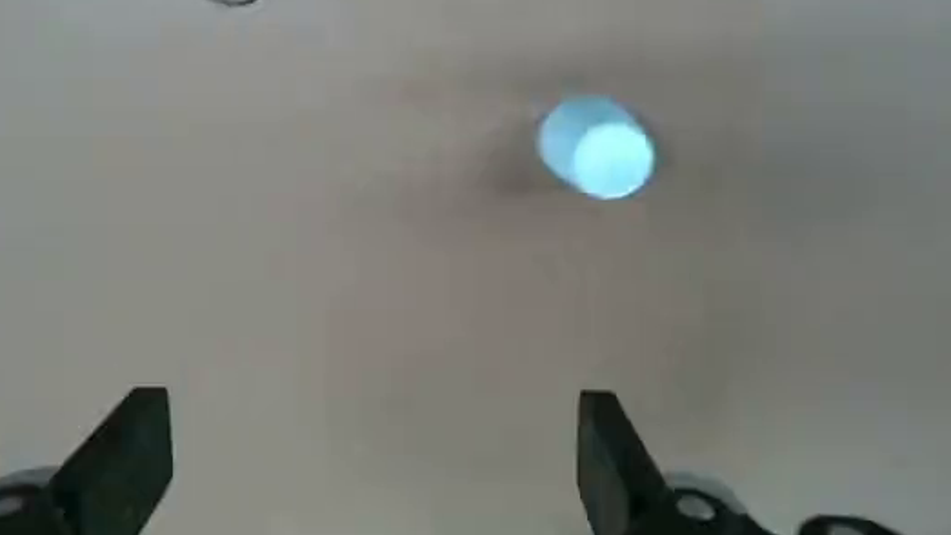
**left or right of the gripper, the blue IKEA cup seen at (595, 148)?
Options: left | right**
right

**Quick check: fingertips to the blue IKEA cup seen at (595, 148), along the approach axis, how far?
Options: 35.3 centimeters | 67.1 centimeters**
35.3 centimeters

